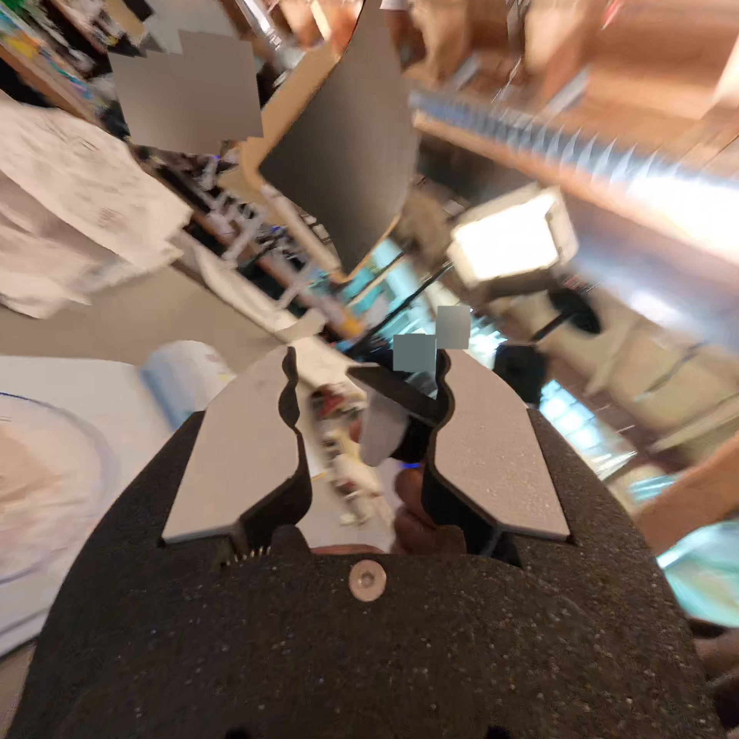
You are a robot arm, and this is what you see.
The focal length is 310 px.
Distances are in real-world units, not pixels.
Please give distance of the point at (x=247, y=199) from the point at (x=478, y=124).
201.5 centimeters
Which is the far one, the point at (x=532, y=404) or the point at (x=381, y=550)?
the point at (x=381, y=550)
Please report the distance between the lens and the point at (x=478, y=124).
252.1 centimeters
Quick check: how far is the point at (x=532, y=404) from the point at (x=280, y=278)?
186.4 centimeters
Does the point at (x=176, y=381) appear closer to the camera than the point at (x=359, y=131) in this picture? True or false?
true
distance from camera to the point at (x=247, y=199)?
180.5 centimeters
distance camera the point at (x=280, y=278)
188.6 centimeters
